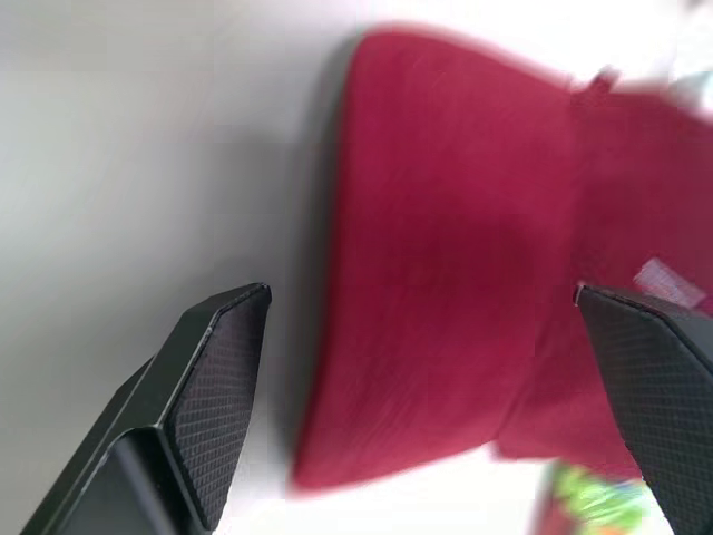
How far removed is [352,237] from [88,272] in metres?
0.051

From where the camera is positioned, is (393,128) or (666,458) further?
(393,128)

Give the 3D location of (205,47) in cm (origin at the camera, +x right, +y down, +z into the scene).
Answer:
(-2.9, -4.4, 8.8)

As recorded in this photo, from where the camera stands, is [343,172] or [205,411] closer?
[205,411]

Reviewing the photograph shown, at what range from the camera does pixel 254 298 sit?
0.275 ft

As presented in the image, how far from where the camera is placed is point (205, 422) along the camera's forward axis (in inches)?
2.60

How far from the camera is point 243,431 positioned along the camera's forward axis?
8.1 cm

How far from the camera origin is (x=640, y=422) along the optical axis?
0.076m

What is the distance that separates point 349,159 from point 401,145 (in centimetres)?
1.3

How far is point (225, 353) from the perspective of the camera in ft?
0.240

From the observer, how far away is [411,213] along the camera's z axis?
9.4 cm

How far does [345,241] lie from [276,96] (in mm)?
37

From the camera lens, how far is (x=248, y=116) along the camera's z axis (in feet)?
0.310

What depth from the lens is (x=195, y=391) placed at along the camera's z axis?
2.50 inches

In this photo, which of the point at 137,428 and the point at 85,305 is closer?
the point at 137,428

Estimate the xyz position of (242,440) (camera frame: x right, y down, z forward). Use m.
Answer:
(-0.020, 0.032, 0.080)

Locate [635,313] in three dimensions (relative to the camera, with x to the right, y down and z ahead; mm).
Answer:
(51, 8, 78)

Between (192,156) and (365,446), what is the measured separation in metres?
0.074

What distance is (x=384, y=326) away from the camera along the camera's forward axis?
9.2cm

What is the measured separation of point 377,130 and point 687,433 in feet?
0.249

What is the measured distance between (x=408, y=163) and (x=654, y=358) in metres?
0.058
